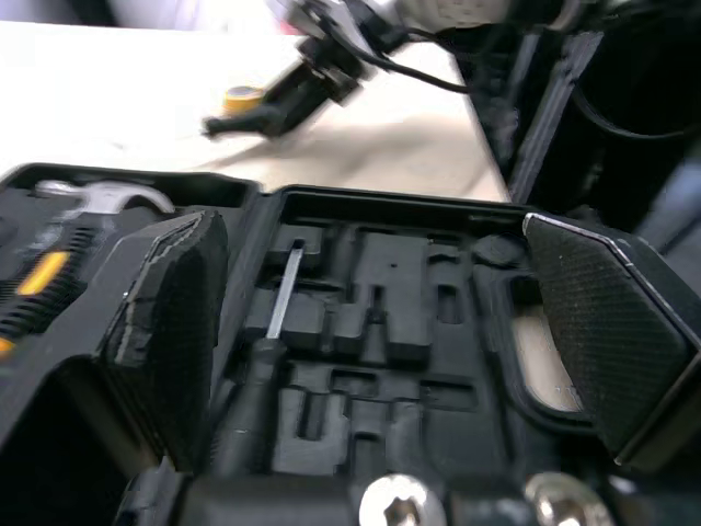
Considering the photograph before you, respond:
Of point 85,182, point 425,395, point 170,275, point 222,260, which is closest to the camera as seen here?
point 170,275

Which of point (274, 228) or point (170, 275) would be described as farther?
point (274, 228)

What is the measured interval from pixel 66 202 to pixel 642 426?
0.319 m

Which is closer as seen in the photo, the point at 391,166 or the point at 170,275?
the point at 170,275

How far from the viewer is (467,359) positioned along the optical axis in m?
0.219

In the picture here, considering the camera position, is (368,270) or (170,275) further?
(368,270)

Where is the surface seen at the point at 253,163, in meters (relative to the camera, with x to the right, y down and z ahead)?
(-0.084, -0.084, 0.369)

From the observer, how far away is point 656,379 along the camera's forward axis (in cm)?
6.0

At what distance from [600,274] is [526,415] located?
130 millimetres

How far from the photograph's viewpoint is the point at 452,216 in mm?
288

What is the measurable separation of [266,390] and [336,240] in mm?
120

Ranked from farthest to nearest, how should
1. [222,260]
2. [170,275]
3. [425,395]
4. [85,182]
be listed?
[85,182]
[425,395]
[222,260]
[170,275]

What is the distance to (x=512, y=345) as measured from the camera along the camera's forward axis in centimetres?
21.1

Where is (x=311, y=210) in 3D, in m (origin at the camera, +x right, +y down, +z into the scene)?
(-0.027, -0.035, 0.293)

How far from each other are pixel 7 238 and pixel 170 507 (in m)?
0.197

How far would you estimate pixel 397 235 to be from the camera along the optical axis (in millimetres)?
293

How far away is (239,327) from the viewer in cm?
20.8

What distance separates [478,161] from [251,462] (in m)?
0.330

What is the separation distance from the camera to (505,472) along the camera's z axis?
0.173 meters

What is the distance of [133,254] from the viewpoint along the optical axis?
0.068 meters

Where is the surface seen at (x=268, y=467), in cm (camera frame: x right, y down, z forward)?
(-3.2, 8.0, 16.6)

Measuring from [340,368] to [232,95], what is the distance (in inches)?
10.98

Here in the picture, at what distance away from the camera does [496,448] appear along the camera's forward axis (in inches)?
7.19
